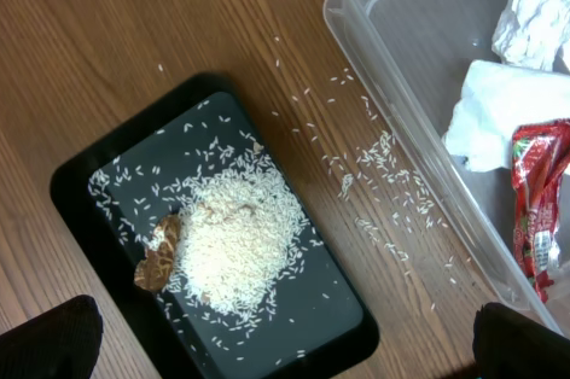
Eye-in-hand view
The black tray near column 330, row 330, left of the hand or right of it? right
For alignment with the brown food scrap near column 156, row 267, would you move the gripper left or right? left
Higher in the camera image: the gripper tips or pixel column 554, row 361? the gripper tips
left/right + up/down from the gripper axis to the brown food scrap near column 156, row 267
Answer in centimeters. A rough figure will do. 12 to the left, 15 down
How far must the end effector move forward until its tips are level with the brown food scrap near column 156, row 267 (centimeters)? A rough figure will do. 21
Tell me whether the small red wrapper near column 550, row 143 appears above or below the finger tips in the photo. above
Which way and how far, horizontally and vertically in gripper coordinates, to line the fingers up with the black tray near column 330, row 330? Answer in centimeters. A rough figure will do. 4 to the right, 21 down
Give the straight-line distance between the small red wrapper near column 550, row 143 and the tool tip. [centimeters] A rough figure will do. 29
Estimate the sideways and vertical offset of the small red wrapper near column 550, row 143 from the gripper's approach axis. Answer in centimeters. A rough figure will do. 20 to the right, 3 down
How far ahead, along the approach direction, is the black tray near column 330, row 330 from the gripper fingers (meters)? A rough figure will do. 0.19
